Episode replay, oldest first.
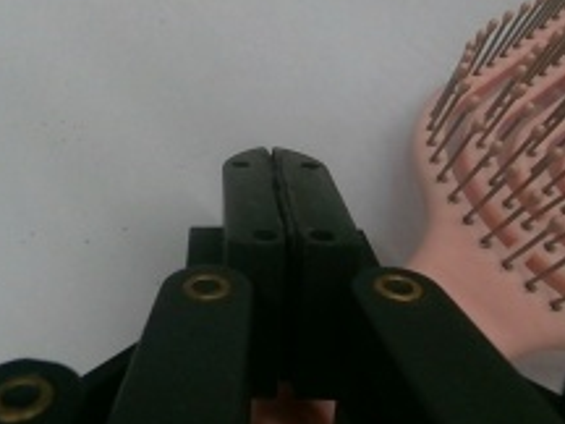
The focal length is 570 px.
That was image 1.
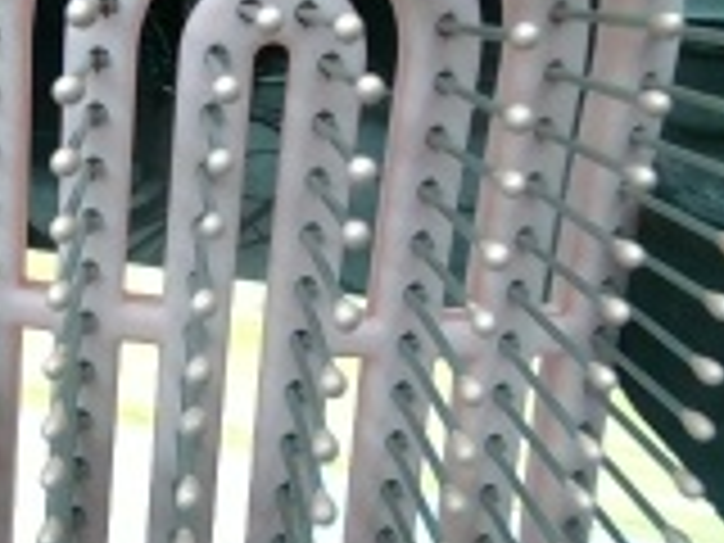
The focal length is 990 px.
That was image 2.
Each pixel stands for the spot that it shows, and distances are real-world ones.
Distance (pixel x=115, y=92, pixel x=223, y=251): 2 centimetres
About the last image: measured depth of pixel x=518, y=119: 9 centimetres
